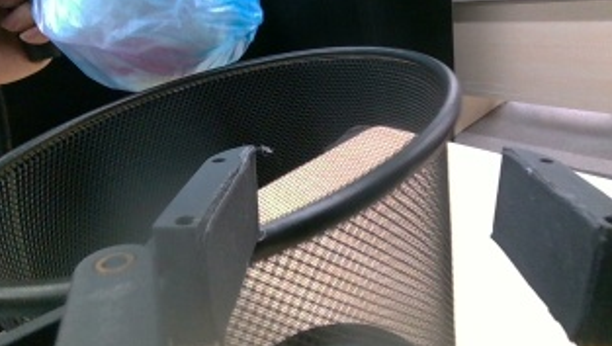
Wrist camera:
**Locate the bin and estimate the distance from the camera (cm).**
(347, 239), 11.5 cm

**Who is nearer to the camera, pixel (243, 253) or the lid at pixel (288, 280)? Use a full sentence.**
I can't find the lid in this picture.

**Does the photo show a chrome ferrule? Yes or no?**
no

